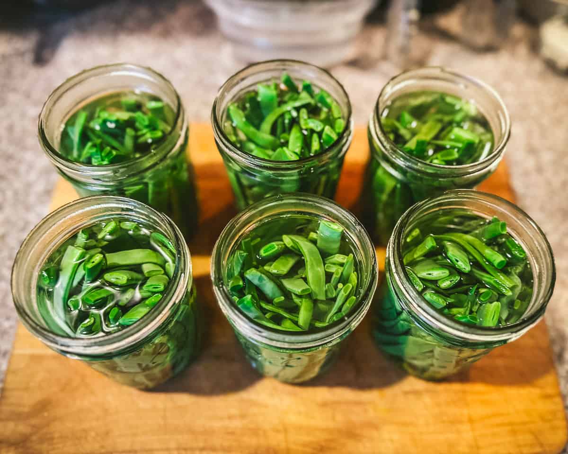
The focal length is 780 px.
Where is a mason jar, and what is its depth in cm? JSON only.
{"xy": [136, 340], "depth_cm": 35.1}
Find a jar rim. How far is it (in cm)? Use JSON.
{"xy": [57, 229], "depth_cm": 38.4}
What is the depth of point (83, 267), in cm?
37.1
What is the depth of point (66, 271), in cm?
37.3
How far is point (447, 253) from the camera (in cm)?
37.8
